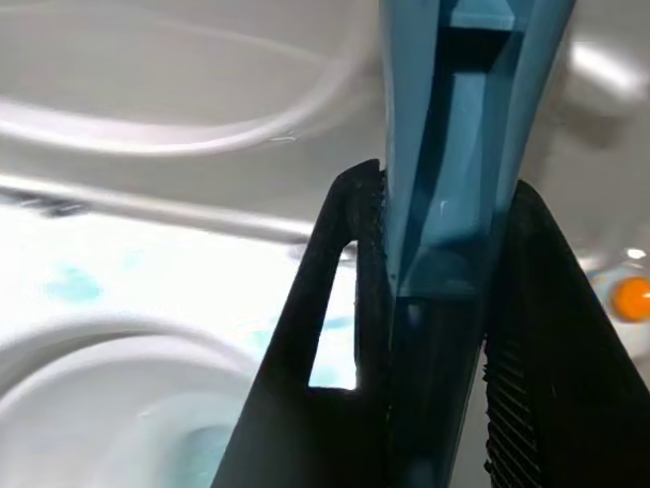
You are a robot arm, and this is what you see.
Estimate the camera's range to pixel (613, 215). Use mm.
About 236 millimetres
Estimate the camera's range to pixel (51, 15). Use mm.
About 242 millimetres
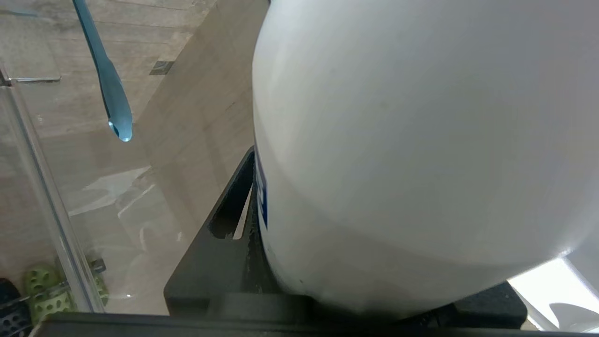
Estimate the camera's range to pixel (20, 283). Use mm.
About 460 millimetres
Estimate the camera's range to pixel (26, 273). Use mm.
About 468 millimetres
